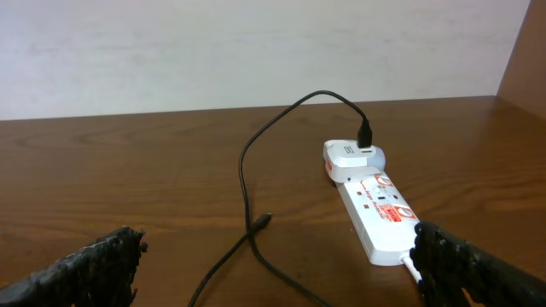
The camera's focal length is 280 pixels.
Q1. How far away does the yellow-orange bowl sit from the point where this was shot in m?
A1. can't see any yellow-orange bowl

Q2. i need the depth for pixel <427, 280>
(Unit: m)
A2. 0.089 m

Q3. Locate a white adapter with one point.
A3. <351, 158>

